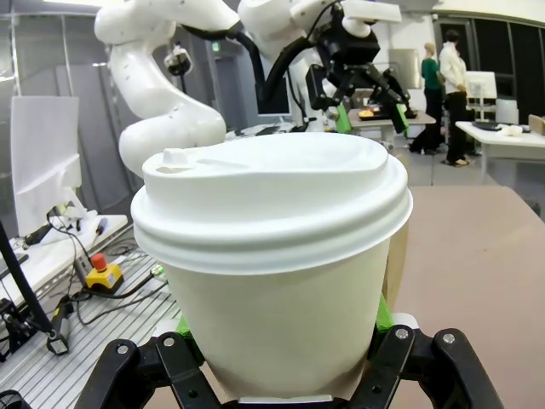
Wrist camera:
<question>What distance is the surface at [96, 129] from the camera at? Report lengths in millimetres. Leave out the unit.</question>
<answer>2961</answer>
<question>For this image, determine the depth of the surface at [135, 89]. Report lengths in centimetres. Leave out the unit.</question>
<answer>59.7</answer>
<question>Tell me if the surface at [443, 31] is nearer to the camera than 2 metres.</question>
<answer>No.</answer>
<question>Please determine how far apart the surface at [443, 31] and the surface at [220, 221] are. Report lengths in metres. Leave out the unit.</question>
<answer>6.619</answer>
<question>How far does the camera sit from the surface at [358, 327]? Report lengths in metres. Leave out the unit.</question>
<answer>0.087</answer>
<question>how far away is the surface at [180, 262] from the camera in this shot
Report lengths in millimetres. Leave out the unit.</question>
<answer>69</answer>
